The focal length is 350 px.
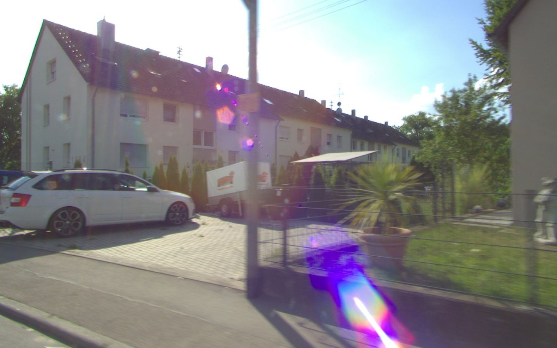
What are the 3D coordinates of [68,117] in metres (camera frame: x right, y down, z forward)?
(-12.75, -3.32, 20.88)

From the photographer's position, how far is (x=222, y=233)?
336 inches

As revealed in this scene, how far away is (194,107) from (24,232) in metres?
17.7

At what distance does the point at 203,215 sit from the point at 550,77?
10227 millimetres

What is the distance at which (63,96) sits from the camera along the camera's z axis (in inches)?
823

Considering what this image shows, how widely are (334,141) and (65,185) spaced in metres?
34.4

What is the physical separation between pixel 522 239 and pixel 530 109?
8.61 ft

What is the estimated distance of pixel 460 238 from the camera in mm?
6353

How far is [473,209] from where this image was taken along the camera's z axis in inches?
391

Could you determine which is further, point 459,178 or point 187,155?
point 187,155

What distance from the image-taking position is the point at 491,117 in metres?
12.1

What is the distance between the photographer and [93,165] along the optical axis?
60.8ft

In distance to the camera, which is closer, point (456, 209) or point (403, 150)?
point (456, 209)

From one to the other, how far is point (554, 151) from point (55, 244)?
9965mm

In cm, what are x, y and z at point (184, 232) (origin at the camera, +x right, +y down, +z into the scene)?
(-240, 142, 883)

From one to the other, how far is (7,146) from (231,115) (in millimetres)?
28507

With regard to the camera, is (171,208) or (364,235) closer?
(364,235)

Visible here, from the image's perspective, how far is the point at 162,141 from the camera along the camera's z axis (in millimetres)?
21851

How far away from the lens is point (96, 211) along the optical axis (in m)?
7.84

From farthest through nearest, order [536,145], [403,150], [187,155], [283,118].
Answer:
1. [403,150]
2. [283,118]
3. [187,155]
4. [536,145]

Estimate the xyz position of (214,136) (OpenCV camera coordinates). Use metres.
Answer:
(-4.76, -2.66, 25.46)

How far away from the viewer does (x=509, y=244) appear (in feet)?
19.0

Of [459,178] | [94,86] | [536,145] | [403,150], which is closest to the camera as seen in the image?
[536,145]
